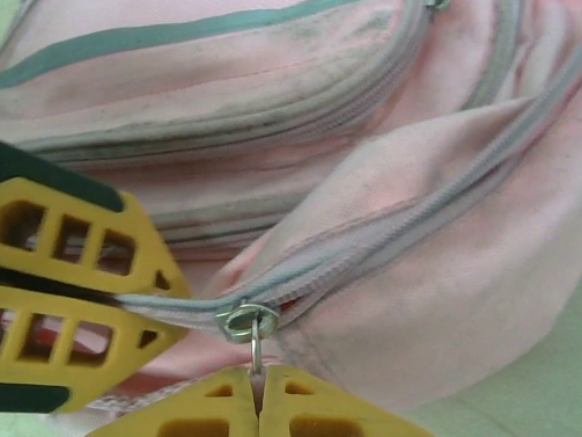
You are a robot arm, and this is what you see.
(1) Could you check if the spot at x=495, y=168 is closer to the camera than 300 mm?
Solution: Yes
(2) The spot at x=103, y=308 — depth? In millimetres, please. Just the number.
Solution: 103
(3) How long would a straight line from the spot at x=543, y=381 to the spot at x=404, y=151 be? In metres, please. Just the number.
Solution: 0.111
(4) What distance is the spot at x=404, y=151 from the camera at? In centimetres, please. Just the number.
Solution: 13.7
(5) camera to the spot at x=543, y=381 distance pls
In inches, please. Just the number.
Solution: 7.0
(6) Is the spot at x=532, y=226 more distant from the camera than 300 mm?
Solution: No
